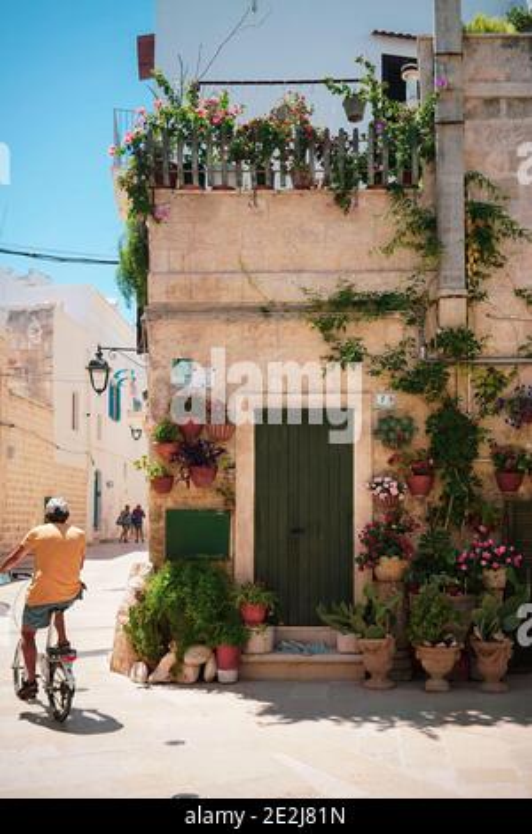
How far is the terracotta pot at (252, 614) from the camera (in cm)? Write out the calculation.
Edges: (240, 610), (267, 610)
True size ≈ 25.9 cm
Size in pixels = 267 - 240 = 27 px
Focal length ≈ 910 px
Distance = focal length * true size / size in pixels = 910 * 25.9 / 27 = 872.9 cm
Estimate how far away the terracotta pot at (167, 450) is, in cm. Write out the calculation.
Edges: (154, 447), (178, 447)
True size ≈ 24.9 cm
Size in pixels = 178 - 154 = 24 px
Distance = focal length * true size / size in pixels = 910 * 24.9 / 24 = 944.1 cm
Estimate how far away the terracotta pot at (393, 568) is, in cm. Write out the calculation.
Edges: (374, 569), (406, 569)
True size ≈ 32.1 cm
Size in pixels = 406 - 374 = 32 px
Distance = focal length * true size / size in pixels = 910 * 32.1 / 32 = 912.8 cm
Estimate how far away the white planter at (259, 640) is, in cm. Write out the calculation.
Edges: (246, 640), (274, 640)
True size ≈ 27.2 cm
Size in pixels = 274 - 246 = 28 px
Distance = focal length * true size / size in pixels = 910 * 27.2 / 28 = 884.0 cm
